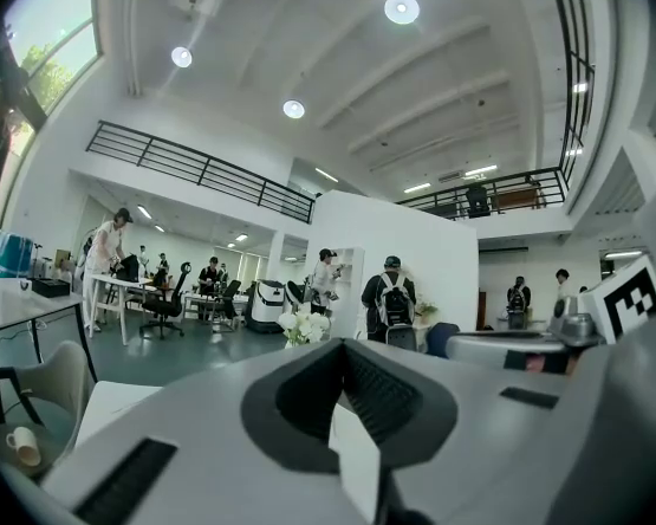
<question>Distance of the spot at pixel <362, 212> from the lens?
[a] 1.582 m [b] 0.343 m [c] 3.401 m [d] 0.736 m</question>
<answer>[c] 3.401 m</answer>
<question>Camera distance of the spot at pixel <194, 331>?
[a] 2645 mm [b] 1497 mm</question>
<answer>[a] 2645 mm</answer>
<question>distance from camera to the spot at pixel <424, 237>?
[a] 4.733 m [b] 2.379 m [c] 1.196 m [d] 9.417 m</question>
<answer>[b] 2.379 m</answer>
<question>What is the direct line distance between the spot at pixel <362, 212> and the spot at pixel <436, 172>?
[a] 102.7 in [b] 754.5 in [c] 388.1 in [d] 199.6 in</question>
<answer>[d] 199.6 in</answer>
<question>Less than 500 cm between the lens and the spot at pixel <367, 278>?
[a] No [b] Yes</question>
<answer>[b] Yes</answer>
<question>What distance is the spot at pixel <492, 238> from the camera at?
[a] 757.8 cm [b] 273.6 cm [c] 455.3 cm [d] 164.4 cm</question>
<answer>[b] 273.6 cm</answer>
